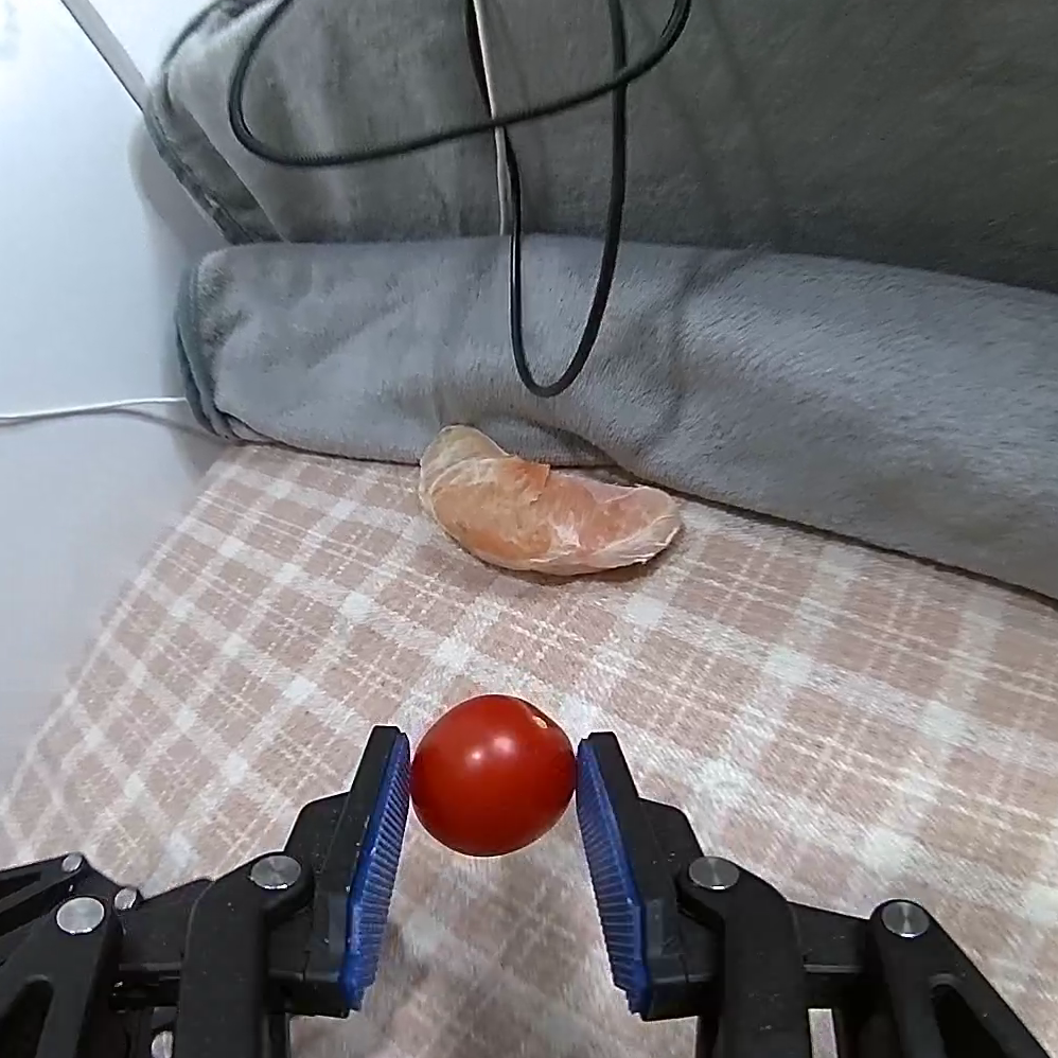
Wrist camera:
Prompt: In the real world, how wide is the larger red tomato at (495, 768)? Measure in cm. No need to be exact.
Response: 3 cm

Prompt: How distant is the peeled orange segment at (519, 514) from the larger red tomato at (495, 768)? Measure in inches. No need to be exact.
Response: 4 in

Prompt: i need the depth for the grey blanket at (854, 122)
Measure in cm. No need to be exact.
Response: 12 cm

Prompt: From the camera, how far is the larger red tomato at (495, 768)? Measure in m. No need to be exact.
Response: 0.12 m

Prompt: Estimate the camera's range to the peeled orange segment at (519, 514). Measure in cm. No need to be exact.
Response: 21 cm

